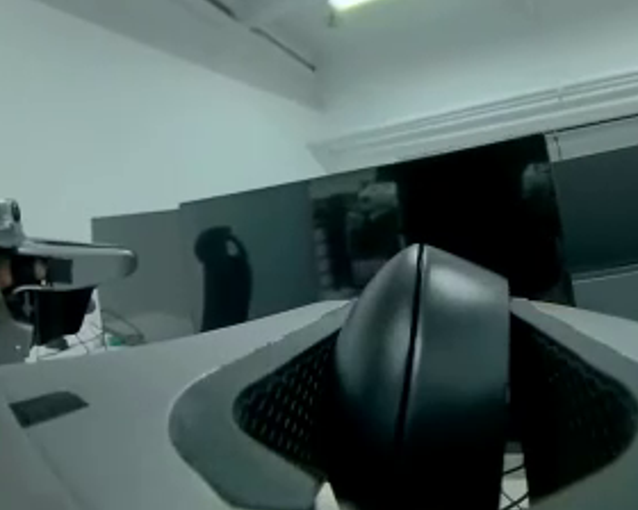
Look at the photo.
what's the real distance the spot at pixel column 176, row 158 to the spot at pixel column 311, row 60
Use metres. 2.350 m
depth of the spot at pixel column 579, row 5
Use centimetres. 212.3 cm
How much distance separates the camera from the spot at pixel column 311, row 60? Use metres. 4.009 m
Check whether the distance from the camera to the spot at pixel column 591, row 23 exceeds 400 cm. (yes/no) No
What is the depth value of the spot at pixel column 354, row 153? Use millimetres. 4108 mm
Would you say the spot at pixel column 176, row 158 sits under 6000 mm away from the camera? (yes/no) Yes
